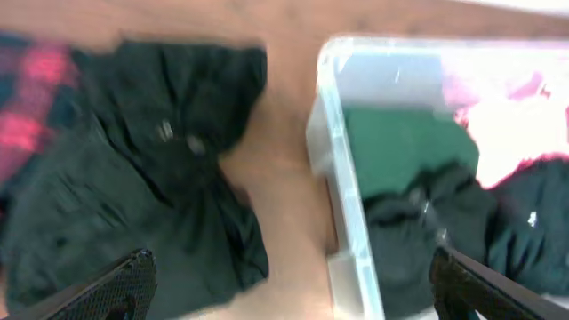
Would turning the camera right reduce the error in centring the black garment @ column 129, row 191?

no

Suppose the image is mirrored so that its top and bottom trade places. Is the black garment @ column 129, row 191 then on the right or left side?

left

